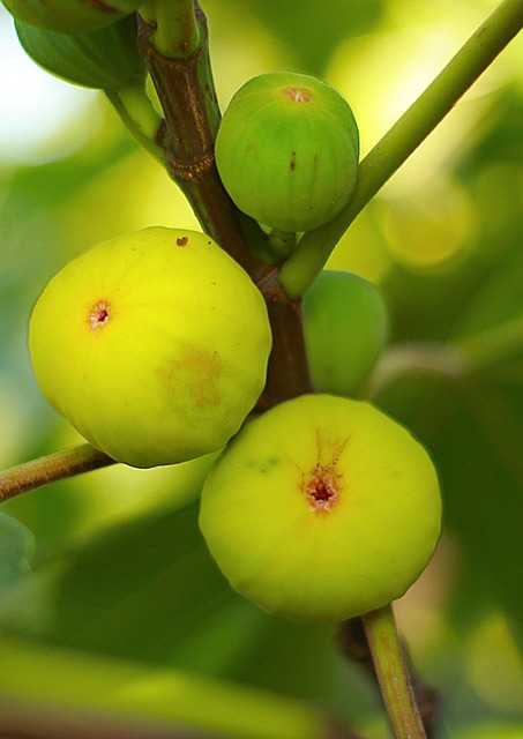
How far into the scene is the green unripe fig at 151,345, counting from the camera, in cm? It's roughly 29.1 cm from the lens.
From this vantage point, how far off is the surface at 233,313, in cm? Around 29.7 cm.
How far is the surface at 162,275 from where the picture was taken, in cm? Maybe 29.6 cm.
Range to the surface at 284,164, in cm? It's roughly 29.9 cm from the lens.
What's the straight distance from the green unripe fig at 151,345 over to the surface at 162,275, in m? That's roughly 0.015 m.
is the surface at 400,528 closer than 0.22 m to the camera nope
